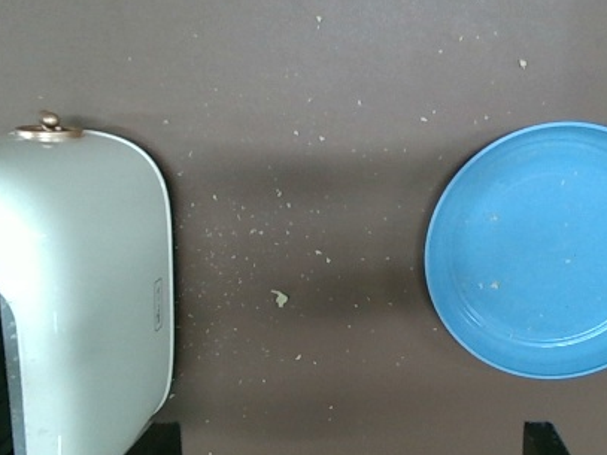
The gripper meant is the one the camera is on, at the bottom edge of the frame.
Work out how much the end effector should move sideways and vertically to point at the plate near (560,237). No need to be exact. right: 139 millimeters, up: 20 millimeters
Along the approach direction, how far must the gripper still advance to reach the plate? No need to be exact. 280 millimeters
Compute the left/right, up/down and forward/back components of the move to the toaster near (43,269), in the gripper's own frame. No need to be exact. left: 161 millimeters, up: 25 millimeters, forward: 120 millimeters
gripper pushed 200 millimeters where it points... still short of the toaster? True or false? false
